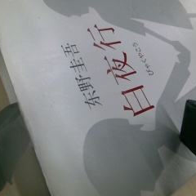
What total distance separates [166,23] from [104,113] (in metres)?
0.127

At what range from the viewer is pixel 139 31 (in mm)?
159

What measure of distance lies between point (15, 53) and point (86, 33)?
5.4 centimetres

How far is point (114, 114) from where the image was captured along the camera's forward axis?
3.98 inches

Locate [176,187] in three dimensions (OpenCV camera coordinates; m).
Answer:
(0.046, 0.053, 0.106)

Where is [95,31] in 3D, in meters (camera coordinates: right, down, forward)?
(-0.002, -0.048, 0.129)

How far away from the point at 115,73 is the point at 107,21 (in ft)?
0.170

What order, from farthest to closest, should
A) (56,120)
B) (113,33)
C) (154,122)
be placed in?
(113,33) > (154,122) > (56,120)

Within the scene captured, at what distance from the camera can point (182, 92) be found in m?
0.139

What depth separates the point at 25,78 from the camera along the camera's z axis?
0.290 feet

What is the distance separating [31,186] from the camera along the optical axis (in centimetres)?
10.0

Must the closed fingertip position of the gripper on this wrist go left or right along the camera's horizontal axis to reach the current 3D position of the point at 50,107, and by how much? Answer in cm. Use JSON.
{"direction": "left", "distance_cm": 2.8}

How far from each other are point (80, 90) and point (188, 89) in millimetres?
95

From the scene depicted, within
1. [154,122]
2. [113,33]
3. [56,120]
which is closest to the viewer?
[56,120]

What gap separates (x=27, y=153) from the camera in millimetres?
90

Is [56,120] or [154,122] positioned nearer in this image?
[56,120]

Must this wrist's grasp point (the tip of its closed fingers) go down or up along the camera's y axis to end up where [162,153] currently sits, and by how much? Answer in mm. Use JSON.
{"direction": "down", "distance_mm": 26}

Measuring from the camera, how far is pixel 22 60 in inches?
3.56

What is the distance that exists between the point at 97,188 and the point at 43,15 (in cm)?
10.2

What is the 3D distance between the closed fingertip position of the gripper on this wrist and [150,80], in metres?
0.043

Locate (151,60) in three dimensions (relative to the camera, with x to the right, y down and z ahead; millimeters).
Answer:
(43, -31, 145)

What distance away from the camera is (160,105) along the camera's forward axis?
12.1 centimetres

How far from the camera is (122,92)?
11.2cm

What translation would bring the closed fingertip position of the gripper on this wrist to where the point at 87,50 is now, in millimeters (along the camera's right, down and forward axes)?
(-11, -38, 5)
